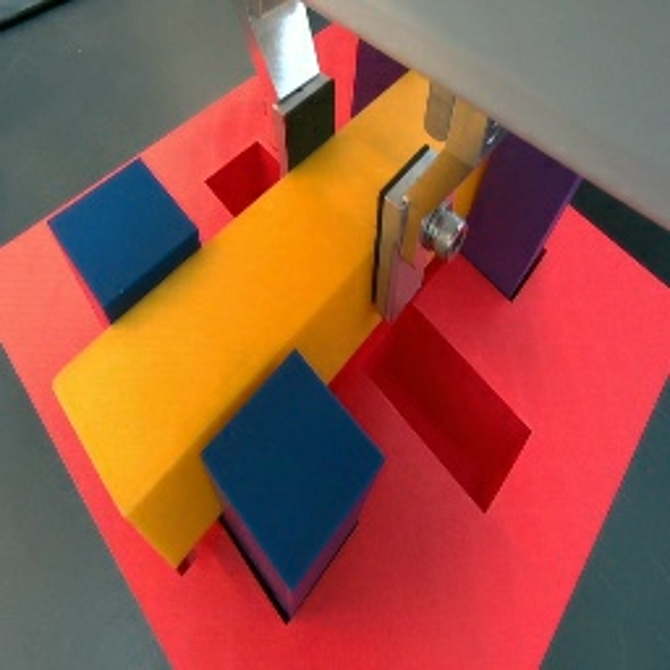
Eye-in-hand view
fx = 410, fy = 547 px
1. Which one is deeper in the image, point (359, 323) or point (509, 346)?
point (509, 346)
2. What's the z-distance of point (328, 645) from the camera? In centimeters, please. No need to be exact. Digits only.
13
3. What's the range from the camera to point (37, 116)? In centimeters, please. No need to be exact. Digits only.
28
